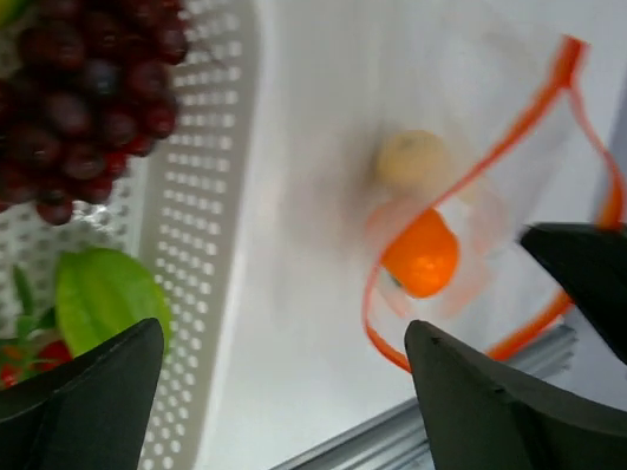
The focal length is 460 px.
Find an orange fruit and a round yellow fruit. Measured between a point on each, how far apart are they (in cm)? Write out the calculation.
Orange fruit: at (422, 260), depth ≈ 35.0 cm
Round yellow fruit: at (413, 161), depth ≈ 37.4 cm
Gap across the image ≈ 8.1 cm
Depth gap = 37.4 - 35.0 = 2.4 cm
Distance = sqrt(gap across the image^2 + depth gap^2) = sqrt(8.1^2 + 2.4^2) = 8.4 cm
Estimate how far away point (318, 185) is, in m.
0.375
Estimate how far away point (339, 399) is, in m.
0.480
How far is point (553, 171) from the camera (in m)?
0.599
